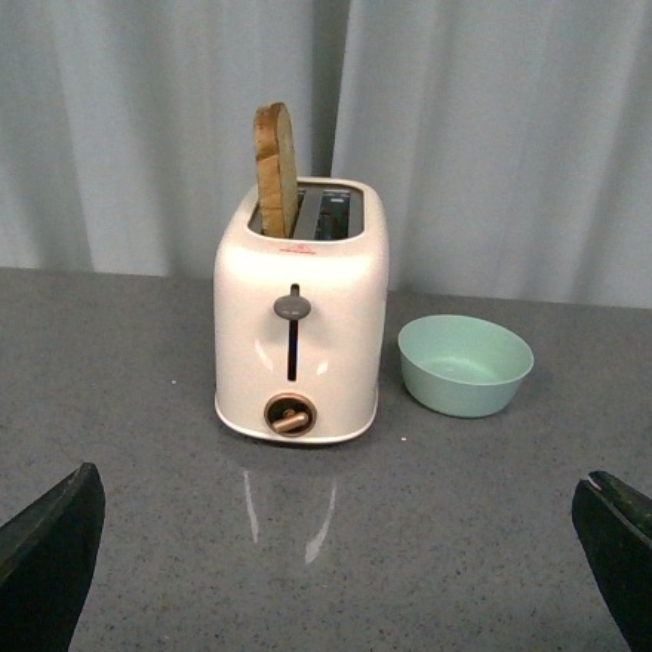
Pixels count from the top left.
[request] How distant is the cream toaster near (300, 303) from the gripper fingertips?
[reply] Approximately 287 mm.
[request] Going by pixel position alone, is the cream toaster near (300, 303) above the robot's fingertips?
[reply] Yes.
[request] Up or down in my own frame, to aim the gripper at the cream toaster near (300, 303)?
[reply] Down.
